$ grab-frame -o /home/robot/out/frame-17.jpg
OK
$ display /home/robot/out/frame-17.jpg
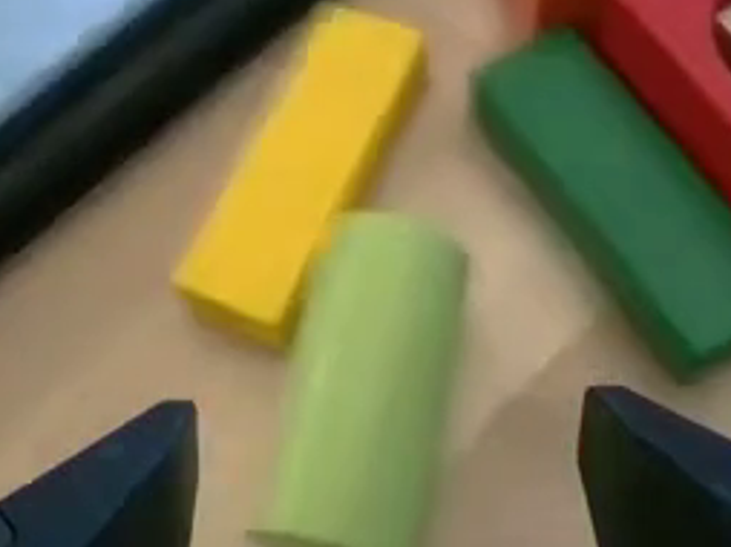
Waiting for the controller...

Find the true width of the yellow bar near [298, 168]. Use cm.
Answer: 2.7 cm or so.
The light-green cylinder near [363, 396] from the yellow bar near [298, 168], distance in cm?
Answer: About 5.6 cm, straight-line.
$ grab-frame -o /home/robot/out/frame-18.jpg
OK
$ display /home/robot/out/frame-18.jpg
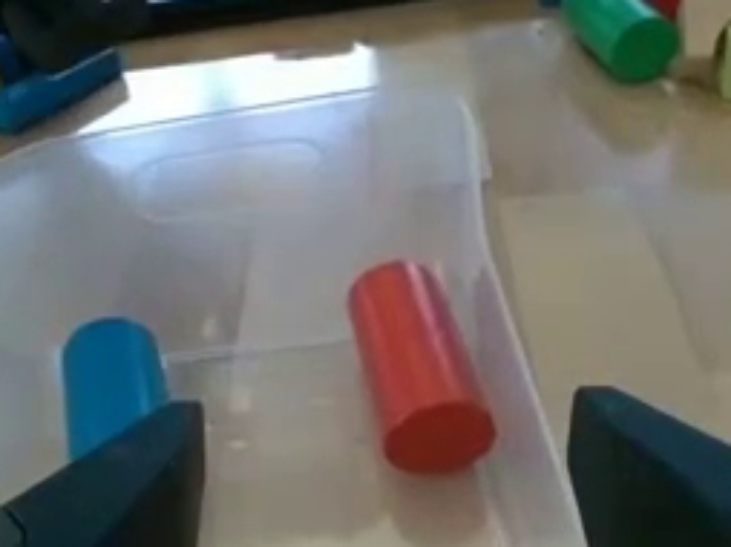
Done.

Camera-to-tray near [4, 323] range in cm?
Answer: Roughly 34.4 cm from the viewpoint.
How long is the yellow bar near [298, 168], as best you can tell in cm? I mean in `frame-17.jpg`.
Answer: It's 7.8 cm long.
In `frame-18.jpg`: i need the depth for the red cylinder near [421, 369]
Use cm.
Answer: About 24.2 cm from the camera.
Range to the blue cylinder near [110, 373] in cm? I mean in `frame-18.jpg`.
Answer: That's 26.1 cm.
